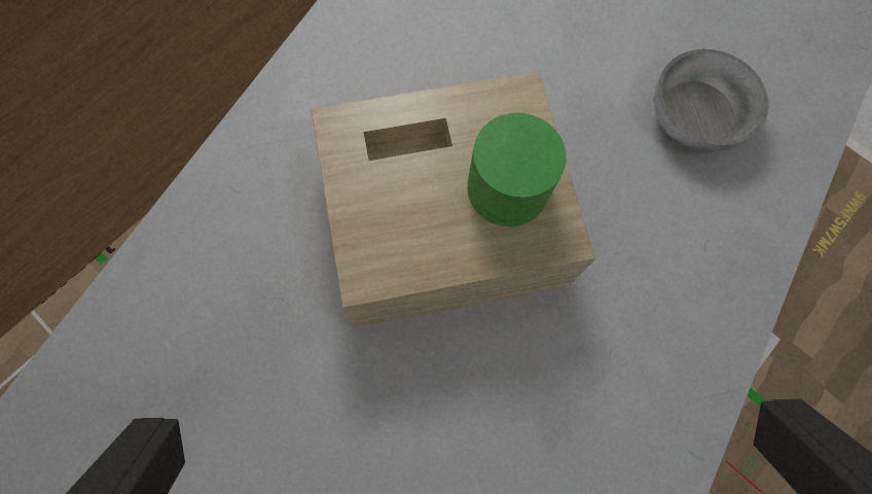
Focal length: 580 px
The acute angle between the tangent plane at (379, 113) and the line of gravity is 90 deg.
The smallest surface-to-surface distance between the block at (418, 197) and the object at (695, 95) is 9.2 cm.
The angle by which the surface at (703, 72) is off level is 59 deg.
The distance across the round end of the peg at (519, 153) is 5.1 cm.
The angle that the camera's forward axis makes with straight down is 18 deg.
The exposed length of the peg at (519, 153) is 4.6 cm.
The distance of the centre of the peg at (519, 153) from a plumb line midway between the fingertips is 15.1 cm.
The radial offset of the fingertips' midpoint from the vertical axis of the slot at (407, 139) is 17.9 cm.
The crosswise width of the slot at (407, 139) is 2.1 cm.
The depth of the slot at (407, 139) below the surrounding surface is 1.8 cm.
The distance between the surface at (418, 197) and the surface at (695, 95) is 24.9 cm.
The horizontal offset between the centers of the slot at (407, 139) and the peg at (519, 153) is 7.1 cm.
